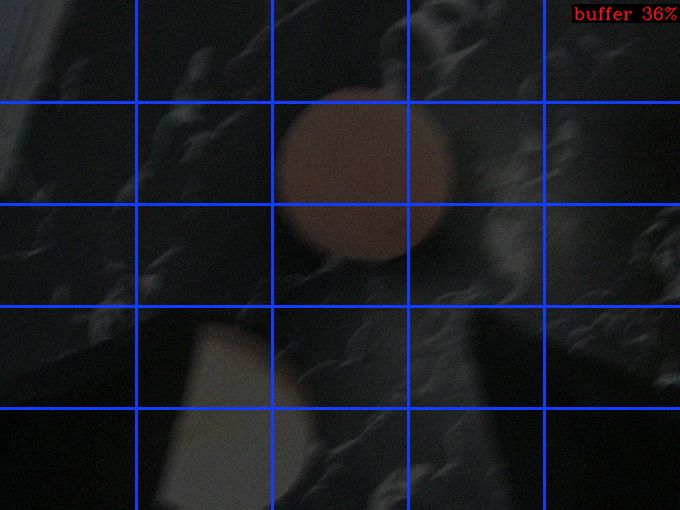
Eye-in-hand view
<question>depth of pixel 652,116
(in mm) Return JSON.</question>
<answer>{"answer_mm": 152}</answer>
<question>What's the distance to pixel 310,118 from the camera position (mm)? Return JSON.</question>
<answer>{"answer_mm": 150}</answer>
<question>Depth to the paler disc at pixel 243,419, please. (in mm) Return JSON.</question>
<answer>{"answer_mm": 185}</answer>
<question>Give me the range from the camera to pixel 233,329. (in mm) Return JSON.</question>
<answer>{"answer_mm": 187}</answer>
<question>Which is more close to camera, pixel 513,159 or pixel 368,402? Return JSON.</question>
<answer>{"answer": "pixel 513,159"}</answer>
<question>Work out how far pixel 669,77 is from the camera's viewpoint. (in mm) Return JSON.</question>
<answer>{"answer_mm": 148}</answer>
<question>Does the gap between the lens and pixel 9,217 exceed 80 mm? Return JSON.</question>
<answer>{"answer": true}</answer>
